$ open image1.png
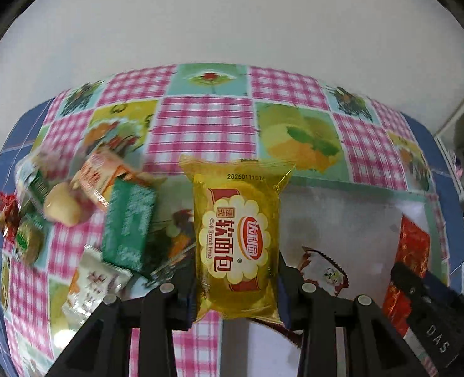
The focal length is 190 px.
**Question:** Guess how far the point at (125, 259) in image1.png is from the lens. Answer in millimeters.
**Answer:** ~131 mm

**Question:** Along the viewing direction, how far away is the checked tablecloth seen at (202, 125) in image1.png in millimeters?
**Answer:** ~220 mm

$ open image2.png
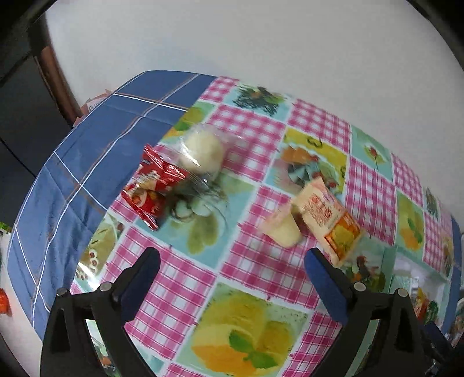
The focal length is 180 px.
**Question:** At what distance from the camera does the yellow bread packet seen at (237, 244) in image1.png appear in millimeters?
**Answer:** ~88 mm

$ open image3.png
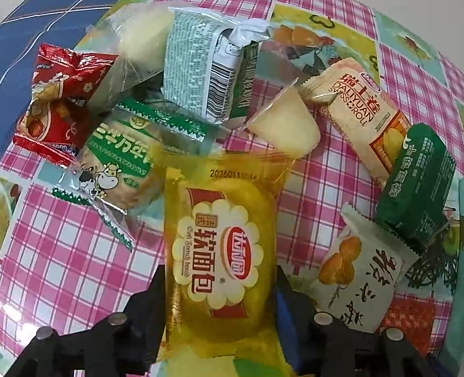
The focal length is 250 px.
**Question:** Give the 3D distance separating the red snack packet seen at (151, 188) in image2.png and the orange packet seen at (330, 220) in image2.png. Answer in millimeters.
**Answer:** ~202 mm

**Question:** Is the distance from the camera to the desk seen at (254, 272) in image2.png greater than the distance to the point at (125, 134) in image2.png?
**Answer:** Nope

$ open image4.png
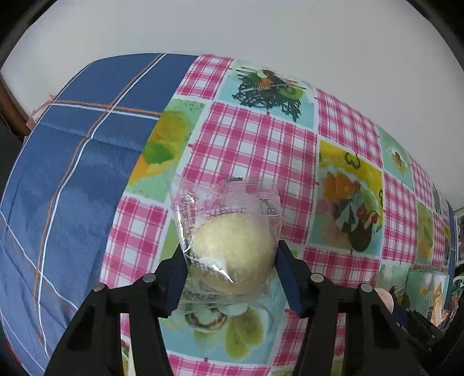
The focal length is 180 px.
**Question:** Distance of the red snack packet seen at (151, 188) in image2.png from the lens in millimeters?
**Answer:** ~176 mm

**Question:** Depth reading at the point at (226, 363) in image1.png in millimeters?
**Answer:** ~114 mm

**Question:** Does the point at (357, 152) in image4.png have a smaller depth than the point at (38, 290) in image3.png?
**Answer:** Nope

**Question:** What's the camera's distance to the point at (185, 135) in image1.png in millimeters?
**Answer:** ~214 mm

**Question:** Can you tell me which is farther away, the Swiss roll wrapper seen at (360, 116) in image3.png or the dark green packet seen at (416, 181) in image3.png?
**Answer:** The Swiss roll wrapper

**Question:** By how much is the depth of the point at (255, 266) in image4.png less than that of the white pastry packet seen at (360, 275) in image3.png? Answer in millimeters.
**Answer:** 21 mm

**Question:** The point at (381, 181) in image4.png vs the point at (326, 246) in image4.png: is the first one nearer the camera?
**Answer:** Nope

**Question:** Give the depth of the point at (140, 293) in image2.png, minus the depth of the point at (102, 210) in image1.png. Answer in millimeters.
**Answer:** -85 mm

